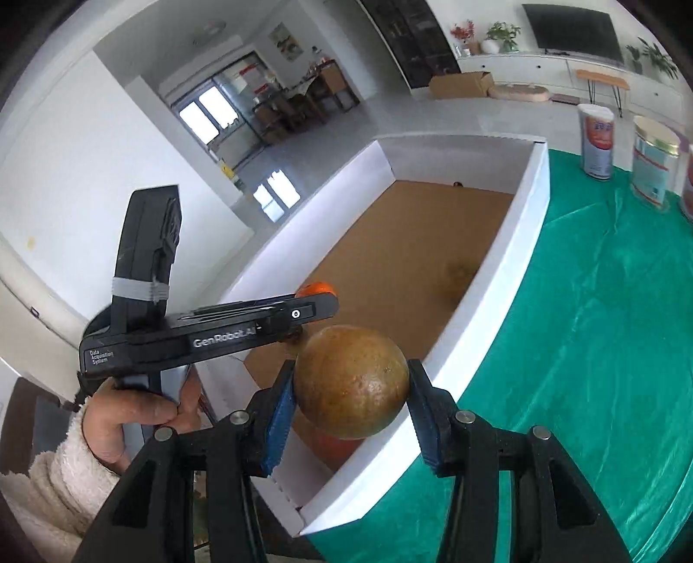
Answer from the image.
* **the point at (190, 228) depth from viewpoint:** 1.68 meters.
* **the point at (150, 160) observed depth:** 1.21 meters.
* **larger camera distance the point at (333, 139) or the point at (250, 179):** The point at (250, 179).
* **line length the point at (369, 118) to the point at (333, 139):** 0.51 meters.
* **front-most of the point at (424, 299), the point at (369, 118):** The point at (424, 299).
* **the point at (424, 299) to the point at (250, 179) dist:** 3.88 meters.
